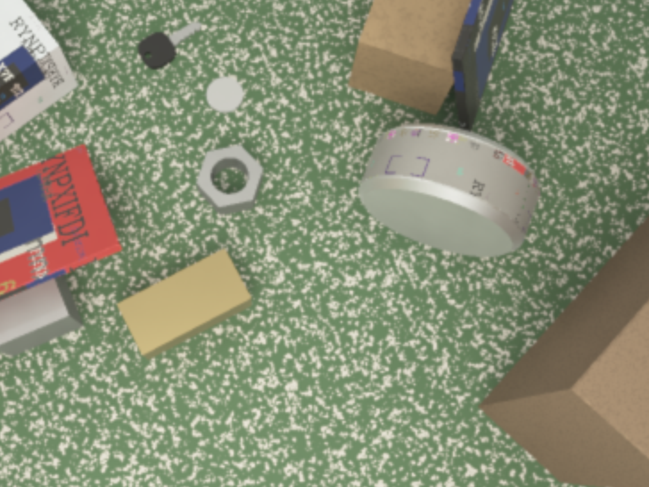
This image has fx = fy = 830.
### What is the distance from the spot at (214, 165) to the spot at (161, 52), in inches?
3.2

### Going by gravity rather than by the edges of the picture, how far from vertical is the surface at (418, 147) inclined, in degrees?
56

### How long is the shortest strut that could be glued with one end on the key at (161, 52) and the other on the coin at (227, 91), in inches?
1.0

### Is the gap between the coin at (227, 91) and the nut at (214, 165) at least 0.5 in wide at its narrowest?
Yes

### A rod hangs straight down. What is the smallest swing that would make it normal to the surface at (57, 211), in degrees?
37

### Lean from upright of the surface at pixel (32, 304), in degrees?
90

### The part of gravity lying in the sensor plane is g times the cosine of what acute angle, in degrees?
75

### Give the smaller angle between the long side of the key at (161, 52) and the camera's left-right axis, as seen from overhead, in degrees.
34

